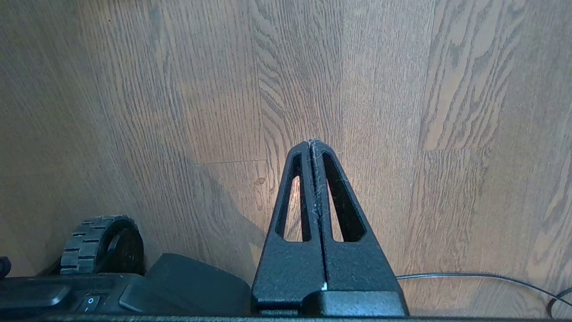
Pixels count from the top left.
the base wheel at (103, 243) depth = 43.8 cm
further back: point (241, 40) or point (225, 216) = point (225, 216)
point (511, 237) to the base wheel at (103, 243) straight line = 70.8 cm
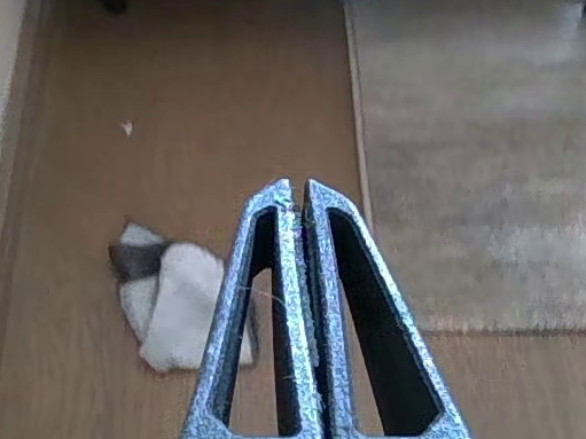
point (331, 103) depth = 94.5 cm
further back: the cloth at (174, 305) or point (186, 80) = point (186, 80)
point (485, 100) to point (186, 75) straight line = 37.6 cm
